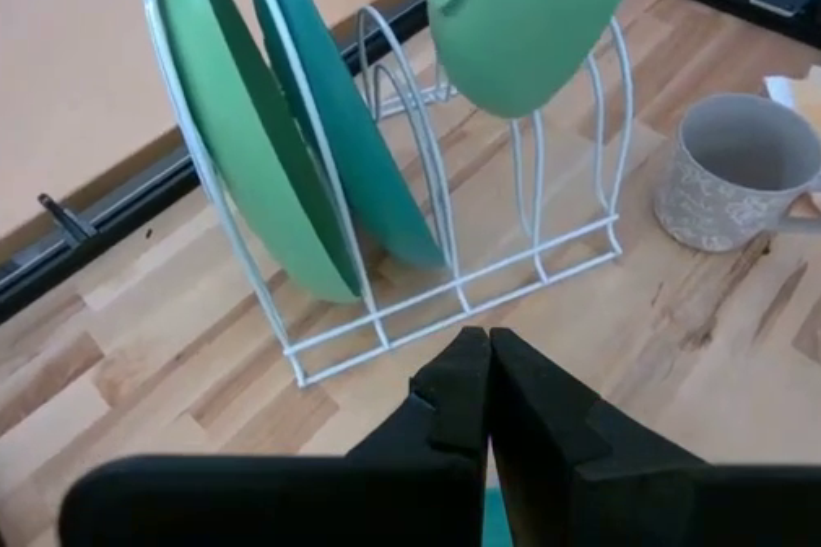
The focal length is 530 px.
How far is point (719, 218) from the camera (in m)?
0.413
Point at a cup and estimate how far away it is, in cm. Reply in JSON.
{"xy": [745, 170], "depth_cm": 45.2}
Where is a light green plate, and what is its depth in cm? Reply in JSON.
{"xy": [272, 173], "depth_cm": 24.6}
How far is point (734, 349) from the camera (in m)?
0.403
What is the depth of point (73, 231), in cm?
47.6
